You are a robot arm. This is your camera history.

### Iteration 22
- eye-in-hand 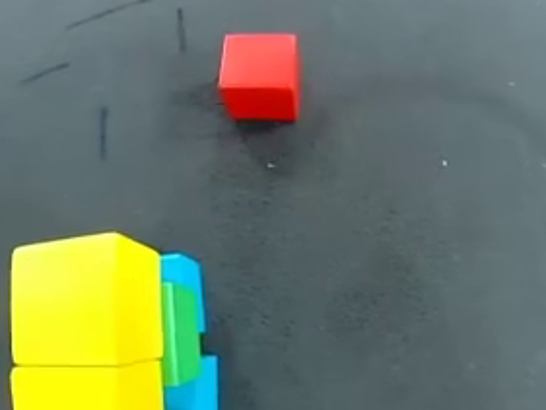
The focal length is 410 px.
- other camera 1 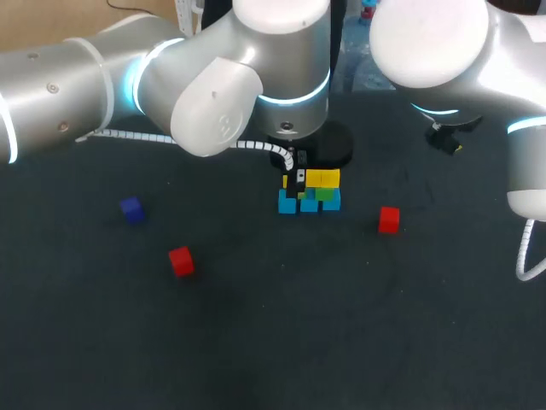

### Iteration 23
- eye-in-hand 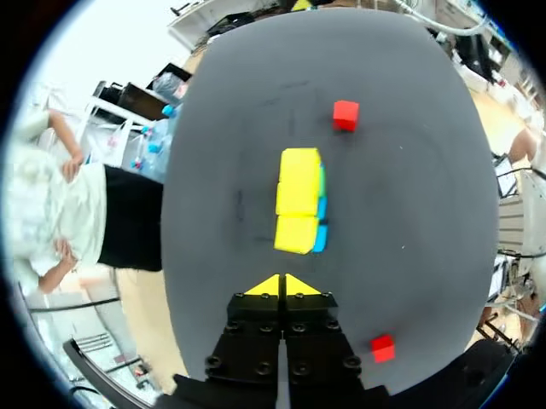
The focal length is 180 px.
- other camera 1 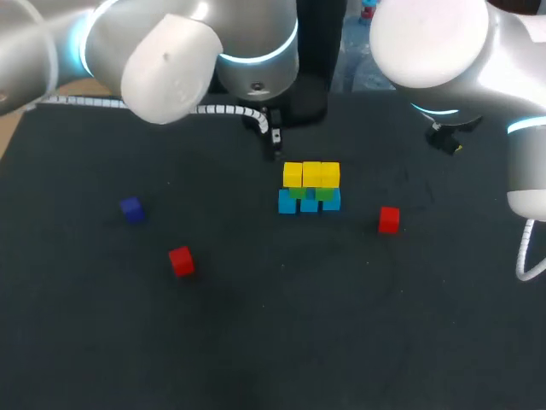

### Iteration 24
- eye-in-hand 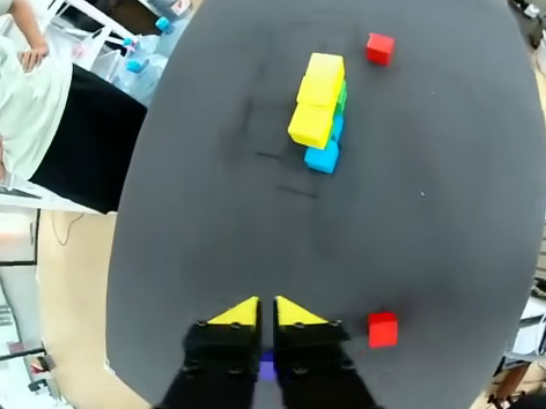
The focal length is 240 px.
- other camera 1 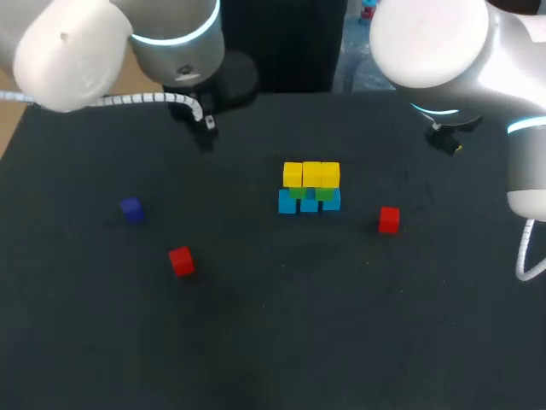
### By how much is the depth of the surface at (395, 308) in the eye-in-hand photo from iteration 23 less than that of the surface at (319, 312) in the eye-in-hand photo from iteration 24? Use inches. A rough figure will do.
3 inches

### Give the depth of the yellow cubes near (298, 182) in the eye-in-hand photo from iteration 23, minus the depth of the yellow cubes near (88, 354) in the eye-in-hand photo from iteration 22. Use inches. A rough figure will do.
3 inches

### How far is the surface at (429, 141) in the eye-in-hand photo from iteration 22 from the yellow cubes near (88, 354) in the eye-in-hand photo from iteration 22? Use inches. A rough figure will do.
around 7 inches

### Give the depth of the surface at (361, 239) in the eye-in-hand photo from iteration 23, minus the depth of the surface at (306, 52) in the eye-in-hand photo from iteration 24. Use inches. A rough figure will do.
-3 inches

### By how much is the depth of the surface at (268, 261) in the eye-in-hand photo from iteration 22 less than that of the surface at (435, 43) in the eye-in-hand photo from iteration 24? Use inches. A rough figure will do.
3 inches

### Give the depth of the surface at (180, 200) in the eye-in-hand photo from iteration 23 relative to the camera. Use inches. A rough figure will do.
around 13 inches

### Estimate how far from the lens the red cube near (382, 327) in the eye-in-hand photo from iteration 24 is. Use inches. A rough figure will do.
around 8 inches

